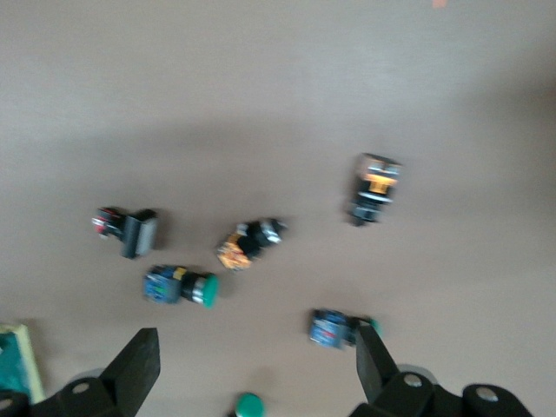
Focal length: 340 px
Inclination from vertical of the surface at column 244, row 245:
85°
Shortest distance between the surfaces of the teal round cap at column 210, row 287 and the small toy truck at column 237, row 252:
1 inch
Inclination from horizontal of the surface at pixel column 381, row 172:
15°
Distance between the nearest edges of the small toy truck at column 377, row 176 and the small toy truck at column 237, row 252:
3 inches
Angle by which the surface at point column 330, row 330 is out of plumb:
79°
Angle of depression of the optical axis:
73°
